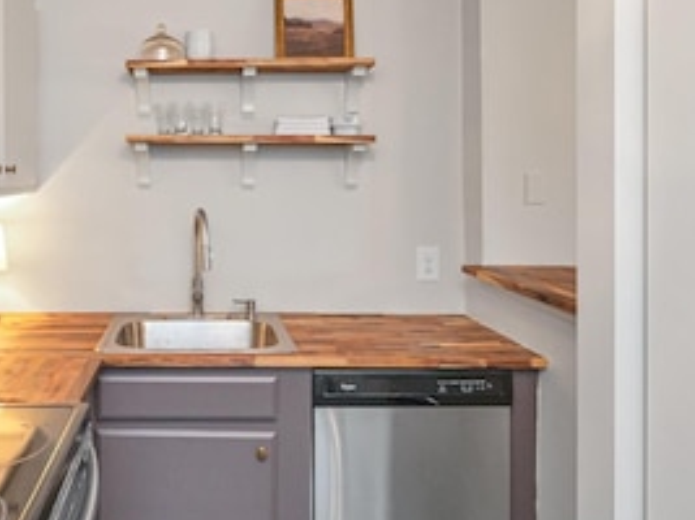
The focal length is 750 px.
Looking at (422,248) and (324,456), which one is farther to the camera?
(422,248)

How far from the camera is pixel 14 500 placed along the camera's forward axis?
1177 millimetres

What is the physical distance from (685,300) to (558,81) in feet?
5.33

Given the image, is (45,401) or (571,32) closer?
(45,401)

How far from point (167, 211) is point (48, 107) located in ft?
2.05

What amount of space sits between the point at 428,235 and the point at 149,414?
4.38ft

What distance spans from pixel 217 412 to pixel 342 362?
40cm

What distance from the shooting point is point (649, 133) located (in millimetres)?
1519

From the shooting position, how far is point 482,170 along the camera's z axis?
289 cm

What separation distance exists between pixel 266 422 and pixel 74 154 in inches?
50.6

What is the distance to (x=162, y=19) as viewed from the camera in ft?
9.21

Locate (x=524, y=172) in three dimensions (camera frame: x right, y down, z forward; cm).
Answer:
(61, -33, 292)

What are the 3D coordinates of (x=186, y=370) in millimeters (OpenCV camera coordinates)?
(-497, 331, 2254)

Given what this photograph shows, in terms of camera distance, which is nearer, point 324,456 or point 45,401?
point 45,401

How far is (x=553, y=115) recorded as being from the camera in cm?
291

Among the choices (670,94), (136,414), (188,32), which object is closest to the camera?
(670,94)

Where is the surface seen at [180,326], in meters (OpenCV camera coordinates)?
(-0.63, 0.25, 2.78)

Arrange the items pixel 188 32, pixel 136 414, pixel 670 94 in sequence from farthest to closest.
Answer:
pixel 188 32
pixel 136 414
pixel 670 94

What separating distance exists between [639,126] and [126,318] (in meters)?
1.89

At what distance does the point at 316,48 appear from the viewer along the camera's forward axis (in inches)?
114

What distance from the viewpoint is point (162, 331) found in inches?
109

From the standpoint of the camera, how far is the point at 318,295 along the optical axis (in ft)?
9.90

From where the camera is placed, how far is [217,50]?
2853 millimetres
